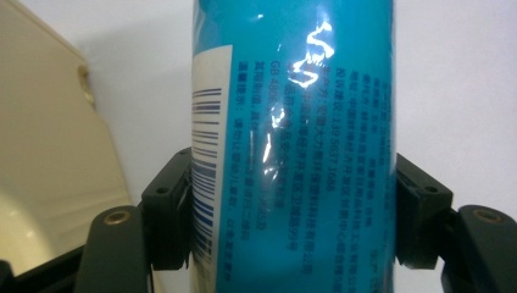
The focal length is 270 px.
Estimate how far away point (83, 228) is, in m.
0.148
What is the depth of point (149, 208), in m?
0.069
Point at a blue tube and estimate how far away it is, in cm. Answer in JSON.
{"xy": [293, 153], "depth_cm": 6.0}
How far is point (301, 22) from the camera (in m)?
0.060
